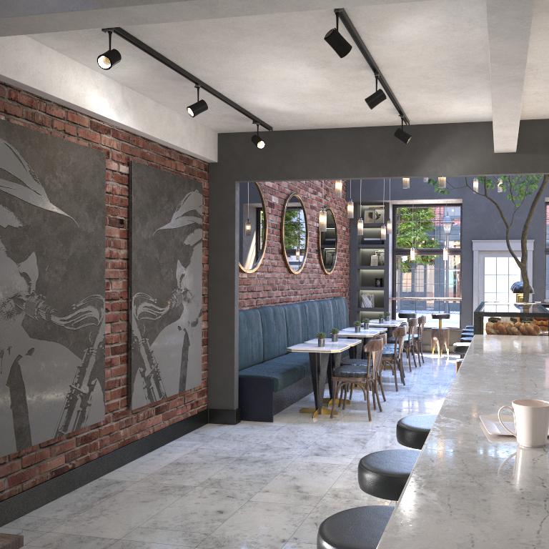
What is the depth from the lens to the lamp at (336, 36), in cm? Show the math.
Edge pixels: (335, 9), (351, 48)
Physical span across the line of sight ~ 22.8 cm
Span in pixels = sqrt((351 - 335)**2 + (48 - 9)**2) = 42 px
Focal length ~ 630 px
Depth = focal length * physical span / span in pixels = 630 * 22.8 / 42 = 342.0 cm
